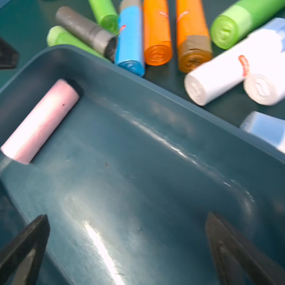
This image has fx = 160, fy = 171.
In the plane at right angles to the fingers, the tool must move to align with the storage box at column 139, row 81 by 2 centimeters to the right and 6 centimeters up.
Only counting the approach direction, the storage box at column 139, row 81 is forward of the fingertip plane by 13 centimeters.
